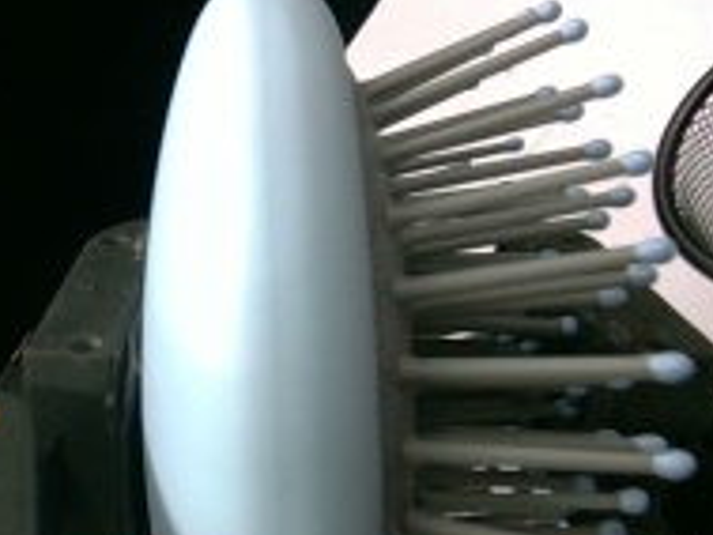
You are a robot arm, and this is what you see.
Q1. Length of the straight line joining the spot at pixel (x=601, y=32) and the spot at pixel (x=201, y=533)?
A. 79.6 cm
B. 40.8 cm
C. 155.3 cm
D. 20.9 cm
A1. B

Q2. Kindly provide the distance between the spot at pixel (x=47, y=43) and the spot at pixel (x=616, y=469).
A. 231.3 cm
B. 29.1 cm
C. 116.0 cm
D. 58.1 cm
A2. C

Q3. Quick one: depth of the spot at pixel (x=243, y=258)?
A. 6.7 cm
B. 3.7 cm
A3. A

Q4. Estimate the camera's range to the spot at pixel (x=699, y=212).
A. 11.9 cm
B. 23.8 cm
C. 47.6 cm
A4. B

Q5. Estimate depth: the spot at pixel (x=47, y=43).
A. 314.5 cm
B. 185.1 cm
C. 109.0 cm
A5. C

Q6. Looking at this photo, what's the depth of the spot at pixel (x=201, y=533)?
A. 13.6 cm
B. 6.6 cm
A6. B

